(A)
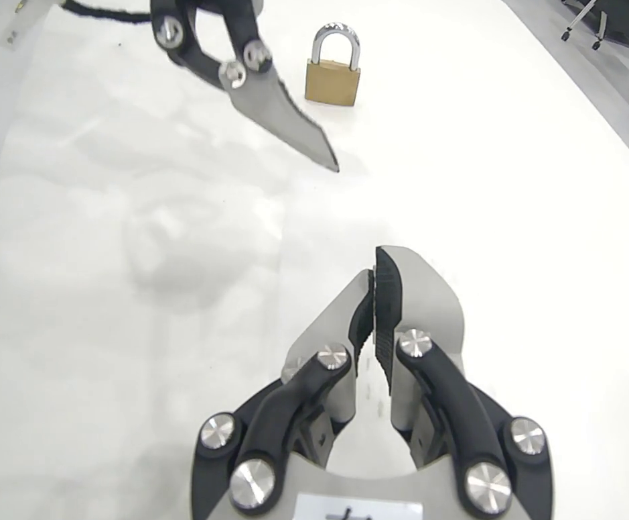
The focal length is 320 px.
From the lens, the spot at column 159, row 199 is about 22.1 cm away.
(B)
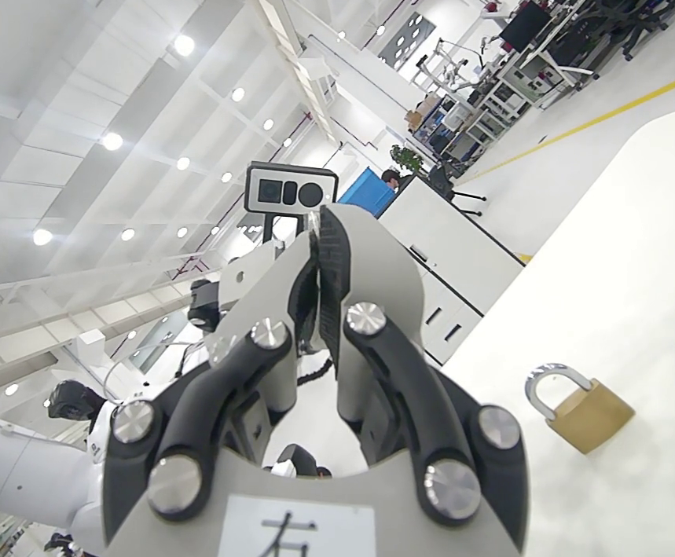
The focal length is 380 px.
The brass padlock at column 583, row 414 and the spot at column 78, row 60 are 432.8 cm apart.
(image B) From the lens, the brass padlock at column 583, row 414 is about 26.4 cm away.
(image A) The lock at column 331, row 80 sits 27.0 cm from the camera.
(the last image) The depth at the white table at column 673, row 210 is 34.5 cm.
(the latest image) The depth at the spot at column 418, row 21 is 622.1 cm.
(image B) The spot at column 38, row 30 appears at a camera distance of 268.5 cm.
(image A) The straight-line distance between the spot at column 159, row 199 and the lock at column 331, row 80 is 16.8 cm.
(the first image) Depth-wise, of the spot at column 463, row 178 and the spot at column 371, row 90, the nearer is the spot at column 463, row 178.
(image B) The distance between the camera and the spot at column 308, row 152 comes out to 705.4 cm.
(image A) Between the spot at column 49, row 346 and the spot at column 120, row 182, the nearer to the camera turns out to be the spot at column 49, row 346.
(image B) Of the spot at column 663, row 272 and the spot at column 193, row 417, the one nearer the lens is the spot at column 193, row 417.
